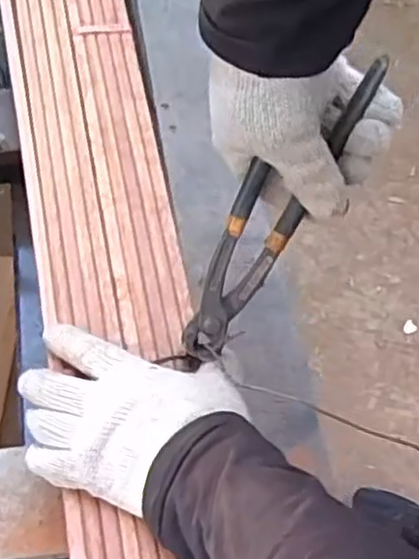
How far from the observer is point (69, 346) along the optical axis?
0.514 metres

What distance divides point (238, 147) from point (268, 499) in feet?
0.725

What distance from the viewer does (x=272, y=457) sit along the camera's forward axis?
0.423 metres

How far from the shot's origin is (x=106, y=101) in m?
0.697

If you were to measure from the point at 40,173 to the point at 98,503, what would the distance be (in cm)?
29.8

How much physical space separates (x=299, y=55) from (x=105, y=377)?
0.234 metres

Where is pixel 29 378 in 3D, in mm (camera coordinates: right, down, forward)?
(-131, 72, 520)

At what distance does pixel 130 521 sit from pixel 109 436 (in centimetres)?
5.9

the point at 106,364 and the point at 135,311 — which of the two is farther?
the point at 135,311

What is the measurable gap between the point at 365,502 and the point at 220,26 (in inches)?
39.36

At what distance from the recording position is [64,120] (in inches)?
26.75

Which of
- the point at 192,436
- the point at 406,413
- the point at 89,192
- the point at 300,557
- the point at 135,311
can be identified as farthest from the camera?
the point at 406,413

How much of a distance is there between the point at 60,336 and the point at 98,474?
0.109 metres

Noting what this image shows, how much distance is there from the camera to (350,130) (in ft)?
1.557

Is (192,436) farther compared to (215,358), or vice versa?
(215,358)

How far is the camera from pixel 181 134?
30.58 inches

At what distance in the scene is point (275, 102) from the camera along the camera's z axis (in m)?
0.437

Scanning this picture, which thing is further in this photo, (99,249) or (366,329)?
(366,329)

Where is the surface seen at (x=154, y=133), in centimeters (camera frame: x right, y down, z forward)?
(-5.1, -13.0, 67.9)

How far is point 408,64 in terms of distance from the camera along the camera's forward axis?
1997mm

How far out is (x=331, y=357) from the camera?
147.8 cm

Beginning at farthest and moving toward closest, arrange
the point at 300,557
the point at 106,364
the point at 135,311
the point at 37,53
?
the point at 37,53
the point at 135,311
the point at 106,364
the point at 300,557

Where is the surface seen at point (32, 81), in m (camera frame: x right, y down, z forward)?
(-0.170, -0.187, 0.712)
